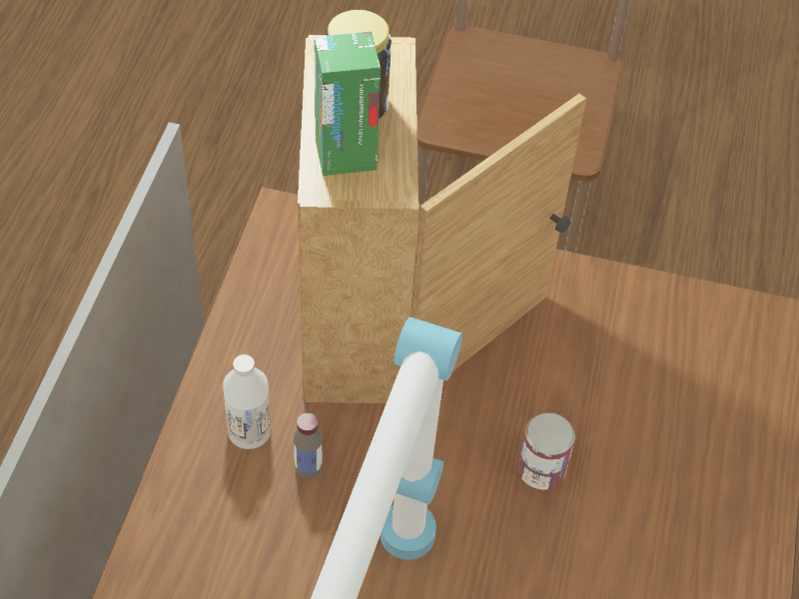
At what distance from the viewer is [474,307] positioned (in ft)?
7.010

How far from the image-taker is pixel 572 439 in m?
2.036

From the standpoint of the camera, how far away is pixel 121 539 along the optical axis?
2028 mm

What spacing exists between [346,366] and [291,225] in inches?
15.48

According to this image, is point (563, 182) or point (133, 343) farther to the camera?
point (133, 343)

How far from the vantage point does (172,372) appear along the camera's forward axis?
8.860 feet

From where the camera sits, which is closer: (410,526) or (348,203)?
(348,203)

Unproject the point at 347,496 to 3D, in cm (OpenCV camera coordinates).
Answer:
(-7.9, 29.7, 208.6)

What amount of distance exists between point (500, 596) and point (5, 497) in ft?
2.365

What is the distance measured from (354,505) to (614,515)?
2.120 feet

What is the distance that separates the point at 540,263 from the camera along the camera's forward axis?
2.219 meters

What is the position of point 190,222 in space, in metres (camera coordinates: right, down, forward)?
(-0.392, -0.145, 2.597)

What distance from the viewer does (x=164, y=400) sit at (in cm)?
268.7

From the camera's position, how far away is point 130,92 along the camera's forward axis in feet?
12.716

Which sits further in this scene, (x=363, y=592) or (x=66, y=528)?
(x=66, y=528)

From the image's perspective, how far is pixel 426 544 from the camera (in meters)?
2.007

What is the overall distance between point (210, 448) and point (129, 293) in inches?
13.80
